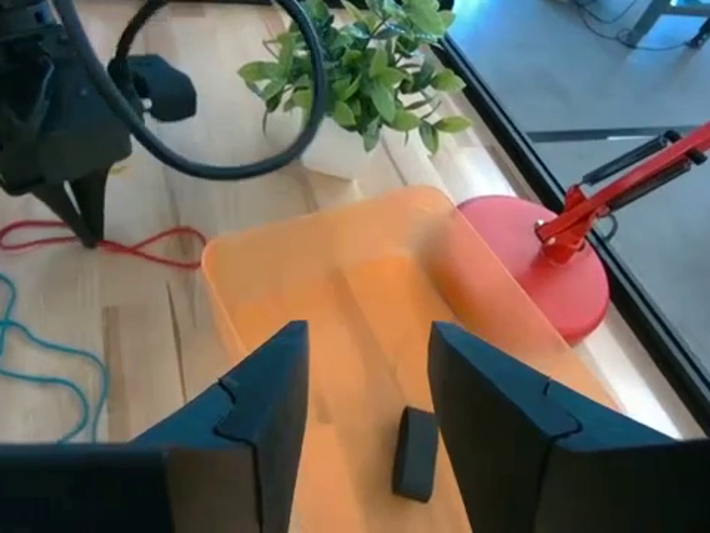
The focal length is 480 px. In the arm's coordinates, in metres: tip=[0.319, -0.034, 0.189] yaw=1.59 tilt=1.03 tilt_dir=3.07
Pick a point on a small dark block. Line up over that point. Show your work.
Small dark block: pixel (417, 438)
Spot straight below the gripper: (296, 520)
Offset right in the image ~ 0.070 m
Offset up in the image ~ 0.044 m
Image right, in the arm's axes = (cos(yaw), sin(yaw)) = (cos(1.59), sin(1.59)) = (-0.019, 1.000)
Image up, in the arm's axes = (-sin(yaw), cos(yaw)) = (-1.000, -0.019)
Move = offset right * image right + offset up * image up = 0.070 * (-0.019, 1.000) + 0.044 * (-1.000, -0.019) = (-0.045, 0.069) m
Goal = tip + move = (0.319, -0.034) + (-0.045, 0.069) = (0.274, 0.035) m
Distance to move = sqrt((-0.045)**2 + 0.069**2) = 0.082 m
Lined up before the move (within 0.02 m)? 0.082 >= 0.02, so no
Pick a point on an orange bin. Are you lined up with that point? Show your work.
Orange bin: pixel (374, 267)
Spot straight below the gripper: (296, 520)
Offset right in the image ~ 0.055 m
Offset up in the image ~ 0.184 m
Image right, in the arm's axes = (cos(yaw), sin(yaw)) = (cos(1.59), sin(1.59)) = (-0.019, 1.000)
Image up, in the arm's axes = (-sin(yaw), cos(yaw)) = (-1.000, -0.019)
Move = offset right * image right + offset up * image up = 0.055 * (-0.019, 1.000) + 0.184 * (-1.000, -0.019) = (-0.185, 0.052) m
Goal = tip + move = (0.319, -0.034) + (-0.185, 0.052) = (0.134, 0.018) m
Distance to move = sqrt((-0.185)**2 + 0.052**2) = 0.192 m
Lined up (within 0.02 m)? 0.192 >= 0.02, so no
